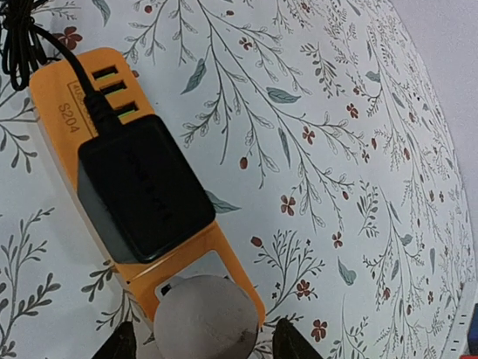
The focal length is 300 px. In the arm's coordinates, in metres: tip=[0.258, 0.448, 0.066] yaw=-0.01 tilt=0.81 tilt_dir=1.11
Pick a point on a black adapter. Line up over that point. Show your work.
Black adapter: pixel (143, 197)
Going straight down, the gripper lands at: (203, 334)
Error right in the picture ≈ -0.026 m
Error up in the picture ≈ 0.042 m
Picture right, in the arm's axes = (cos(yaw), sin(yaw)) = (cos(-0.01), sin(-0.01)) = (1.000, -0.010)
Picture up, in the arm's axes = (-sin(yaw), cos(yaw)) = (0.010, 1.000)
Move = error right × picture right + error up × picture up = -0.026 × (1.000, -0.010) + 0.042 × (0.010, 1.000) = (-0.026, 0.042) m
New position = tip + move = (0.258, 0.448) + (-0.026, 0.042) = (0.232, 0.490) m
Length of the move = √((-0.026)² + 0.042²) = 0.049 m
Lined up to begin with (within 0.02 m)? 0.049 ≥ 0.02, so no
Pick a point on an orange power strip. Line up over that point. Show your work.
Orange power strip: pixel (58, 95)
Going straight down, the gripper lands at: (203, 334)
Error right in the picture ≈ -0.057 m
Error up in the picture ≈ 0.095 m
Picture right, in the arm's axes = (cos(yaw), sin(yaw)) = (cos(-0.01), sin(-0.01)) = (1.000, -0.010)
Picture up, in the arm's axes = (-sin(yaw), cos(yaw)) = (0.010, 1.000)
Move = error right × picture right + error up × picture up = -0.057 × (1.000, -0.010) + 0.095 × (0.010, 1.000) = (-0.056, 0.096) m
New position = tip + move = (0.258, 0.448) + (-0.056, 0.096) = (0.202, 0.544) m
Length of the move = √((-0.056)² + 0.096²) = 0.111 m
Lined up to begin with (within 0.02 m)? 0.111 ≥ 0.02, so no
